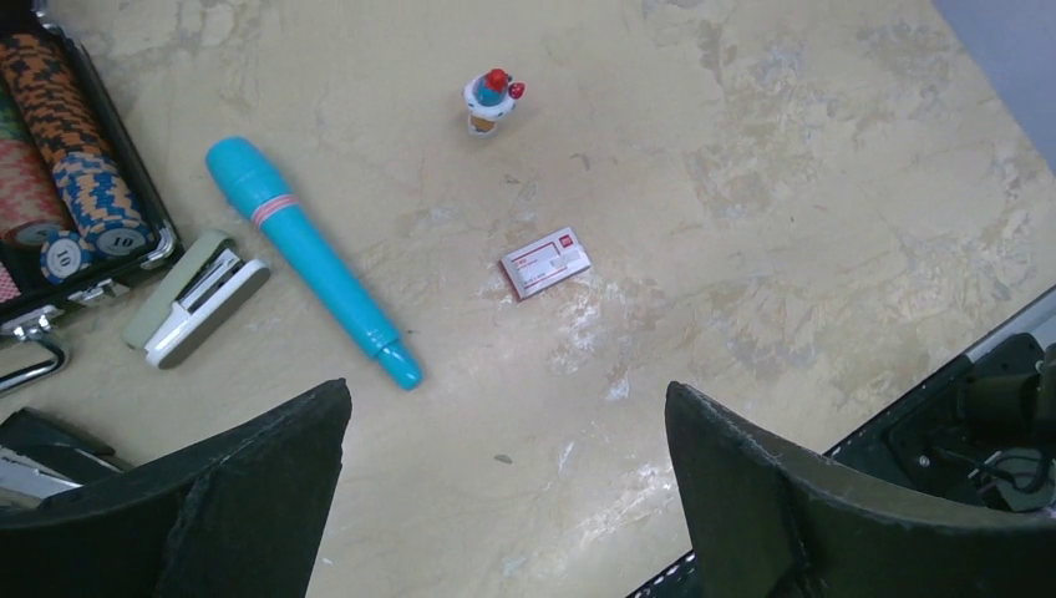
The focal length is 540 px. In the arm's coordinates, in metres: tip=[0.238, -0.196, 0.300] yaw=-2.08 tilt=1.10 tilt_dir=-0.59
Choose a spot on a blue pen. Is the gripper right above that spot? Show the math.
Blue pen: at (311, 280)
Spot straight below the gripper: (470, 422)
Gap right in the picture ≈ -0.123 m
Gap up in the picture ≈ 0.102 m
Picture right, in the arm's axes = (cos(yaw), sin(yaw)) = (cos(-2.08), sin(-2.08)) = (-0.487, -0.873)
Picture up, in the arm's axes = (-sin(yaw), cos(yaw)) = (0.873, -0.487)
Move = gap right × picture right + gap up × picture up = -0.123 × (-0.487, -0.873) + 0.102 × (0.873, -0.487) = (0.149, 0.058) m
New position = tip + move = (0.238, -0.196) + (0.149, 0.058) = (0.387, -0.138) m
Distance to move = √(0.149² + 0.058²) = 0.160 m
Lined up (within 0.02 m)? 0.160 ≥ 0.02, so no
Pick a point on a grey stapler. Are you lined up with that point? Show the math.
Grey stapler: at (193, 300)
Spot straight below the gripper: (470, 422)
Gap right in the picture ≈ -0.206 m
Gap up in the picture ≈ 0.084 m
Picture right, in the arm's axes = (cos(yaw), sin(yaw)) = (cos(-2.08), sin(-2.08)) = (-0.487, -0.873)
Picture up, in the arm's axes = (-sin(yaw), cos(yaw)) = (0.873, -0.487)
Move = gap right × picture right + gap up × picture up = -0.206 × (-0.487, -0.873) + 0.084 × (0.873, -0.487) = (0.174, 0.139) m
New position = tip + move = (0.238, -0.196) + (0.174, 0.139) = (0.412, -0.057) m
Distance to move = √(0.174² + 0.139²) = 0.223 m
Lined up (within 0.02 m)? 0.223 ≥ 0.02, so no
